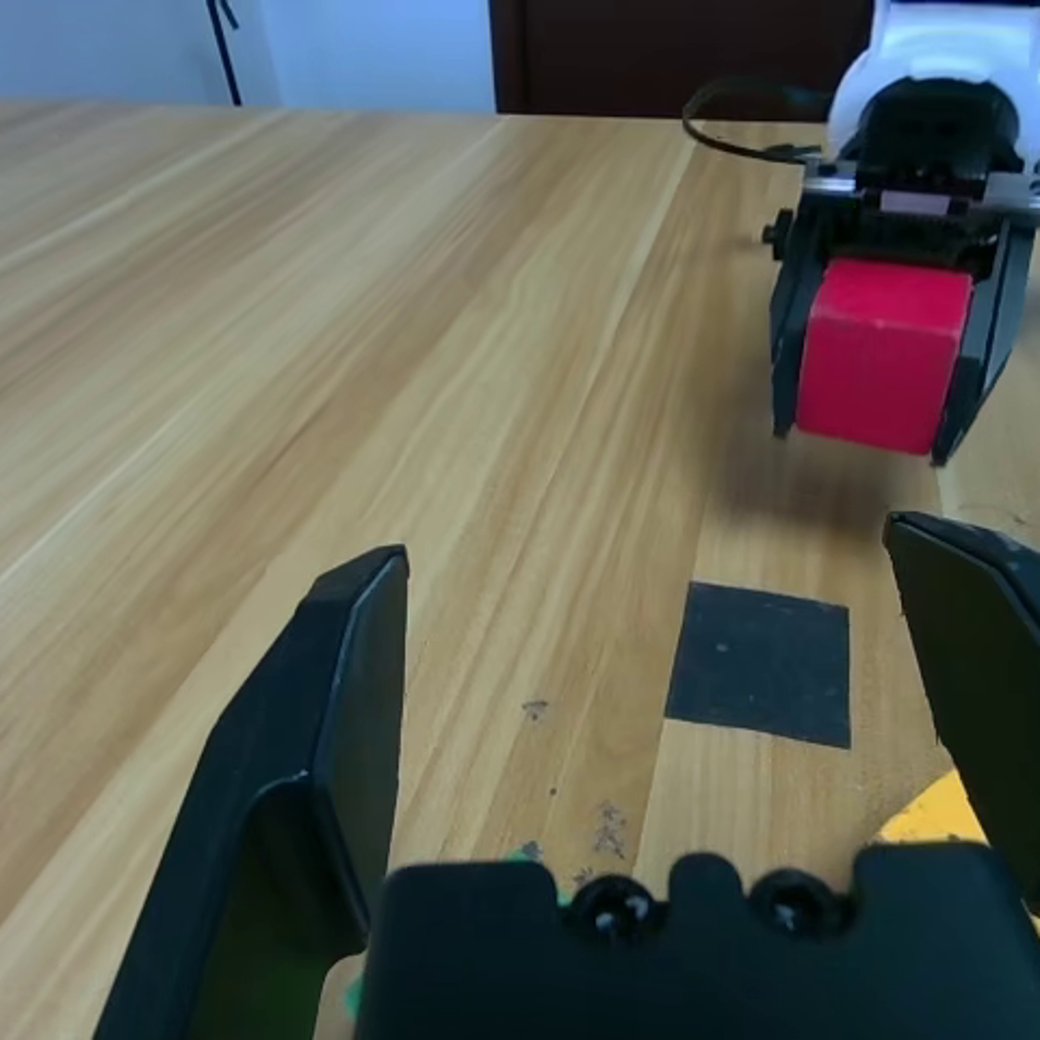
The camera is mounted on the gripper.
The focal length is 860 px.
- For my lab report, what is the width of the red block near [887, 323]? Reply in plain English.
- Close to 3.8cm.
